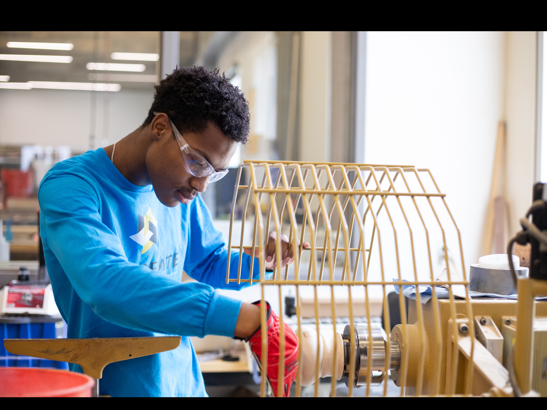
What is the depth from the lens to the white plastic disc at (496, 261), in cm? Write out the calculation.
Opposite edges: (478, 261), (519, 261)
Physical span across the view: about 10.2 cm
Apparent span = 519 - 478 = 41 px
Focal length: about 420 px
Depth = focal length * physical span / apparent span = 420 * 10.2 / 41 = 104.5 cm
